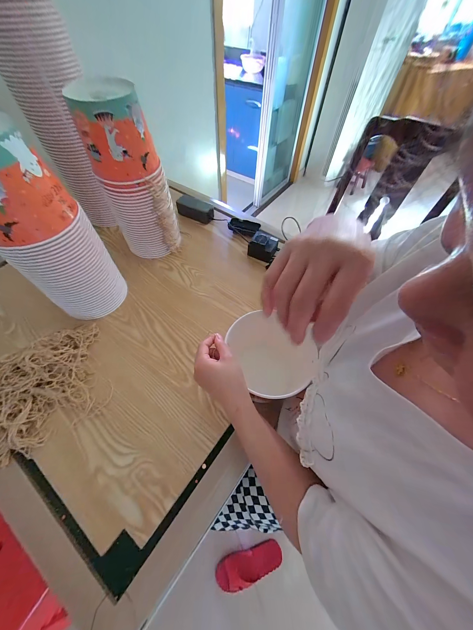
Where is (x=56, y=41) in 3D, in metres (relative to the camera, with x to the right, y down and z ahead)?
(-0.373, -0.567, 0.449)

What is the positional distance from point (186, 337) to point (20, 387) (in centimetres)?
32.8

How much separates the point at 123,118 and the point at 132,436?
61.2 centimetres

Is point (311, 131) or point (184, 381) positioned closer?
point (184, 381)

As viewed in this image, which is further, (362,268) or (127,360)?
(127,360)

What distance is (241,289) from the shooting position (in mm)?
612

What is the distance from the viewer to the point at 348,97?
6.509 ft

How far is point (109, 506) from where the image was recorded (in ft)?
1.20

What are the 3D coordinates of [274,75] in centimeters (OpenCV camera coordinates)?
(25.3, -159.4, 144.0)

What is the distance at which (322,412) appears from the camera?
277 millimetres

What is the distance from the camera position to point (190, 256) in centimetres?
68.6

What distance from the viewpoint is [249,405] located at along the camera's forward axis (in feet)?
1.08

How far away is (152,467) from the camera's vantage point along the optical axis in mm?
396

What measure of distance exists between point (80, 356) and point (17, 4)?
0.67 meters

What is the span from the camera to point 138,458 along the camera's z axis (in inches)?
15.76

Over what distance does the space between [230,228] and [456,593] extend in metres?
0.79

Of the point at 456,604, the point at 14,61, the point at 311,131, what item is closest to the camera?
the point at 456,604

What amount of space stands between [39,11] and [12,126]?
1.025 feet

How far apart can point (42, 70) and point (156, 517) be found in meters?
0.93

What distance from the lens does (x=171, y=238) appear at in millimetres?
655

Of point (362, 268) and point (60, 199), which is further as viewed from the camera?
point (60, 199)

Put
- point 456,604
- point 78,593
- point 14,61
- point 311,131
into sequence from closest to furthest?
point 456,604
point 78,593
point 14,61
point 311,131

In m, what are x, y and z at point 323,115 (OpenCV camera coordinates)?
(0.805, -1.859, 2.013)
